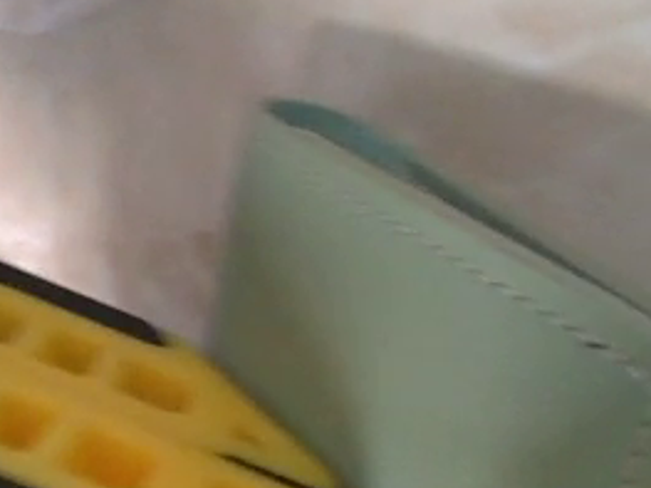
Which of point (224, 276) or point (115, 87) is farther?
point (115, 87)

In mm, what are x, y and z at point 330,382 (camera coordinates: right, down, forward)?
(0, 17, 120)

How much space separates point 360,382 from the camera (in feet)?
0.379

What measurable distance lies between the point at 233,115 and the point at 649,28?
7.5cm

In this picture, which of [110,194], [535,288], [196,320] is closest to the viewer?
[535,288]

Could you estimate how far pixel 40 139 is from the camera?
224 mm

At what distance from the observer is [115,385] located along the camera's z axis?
4.74 inches

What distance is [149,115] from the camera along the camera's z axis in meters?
0.183

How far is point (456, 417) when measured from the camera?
0.344ft

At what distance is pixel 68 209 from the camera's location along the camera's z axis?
21.5cm

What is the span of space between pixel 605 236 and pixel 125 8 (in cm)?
11.3

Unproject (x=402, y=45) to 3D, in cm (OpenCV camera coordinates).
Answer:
(0.9, -2.5, 12.9)

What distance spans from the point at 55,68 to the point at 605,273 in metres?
0.145

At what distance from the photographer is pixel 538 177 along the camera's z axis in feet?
0.373

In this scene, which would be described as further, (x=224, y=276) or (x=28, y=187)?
(x=28, y=187)

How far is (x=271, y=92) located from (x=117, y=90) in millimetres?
52

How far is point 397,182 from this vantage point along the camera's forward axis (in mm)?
114

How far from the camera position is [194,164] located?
0.171 metres

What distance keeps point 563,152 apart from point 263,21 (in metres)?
0.059

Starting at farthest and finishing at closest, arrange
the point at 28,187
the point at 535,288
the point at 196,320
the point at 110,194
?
1. the point at 28,187
2. the point at 110,194
3. the point at 196,320
4. the point at 535,288

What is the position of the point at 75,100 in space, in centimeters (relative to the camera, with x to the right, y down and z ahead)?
(-5.4, -3.1, 20.8)

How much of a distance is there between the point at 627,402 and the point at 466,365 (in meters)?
0.019

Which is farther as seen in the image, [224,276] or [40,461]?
[224,276]
